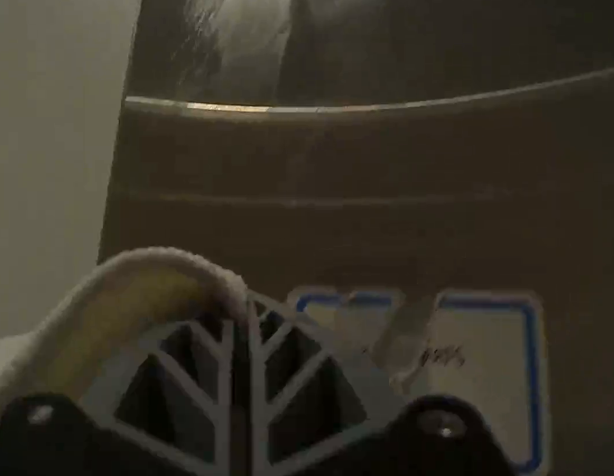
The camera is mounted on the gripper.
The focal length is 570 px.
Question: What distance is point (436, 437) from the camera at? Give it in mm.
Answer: 76 millimetres

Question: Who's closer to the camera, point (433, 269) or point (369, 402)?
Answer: point (369, 402)

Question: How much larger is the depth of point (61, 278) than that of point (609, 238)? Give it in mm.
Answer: 84 millimetres

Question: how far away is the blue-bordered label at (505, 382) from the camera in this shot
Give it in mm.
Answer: 188 millimetres

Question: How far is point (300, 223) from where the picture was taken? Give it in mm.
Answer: 217 millimetres

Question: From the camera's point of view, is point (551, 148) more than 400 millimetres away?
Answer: no

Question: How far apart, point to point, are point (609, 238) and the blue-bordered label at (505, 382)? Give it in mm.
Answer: 61 millimetres

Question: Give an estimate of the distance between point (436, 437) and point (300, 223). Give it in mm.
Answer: 145 millimetres

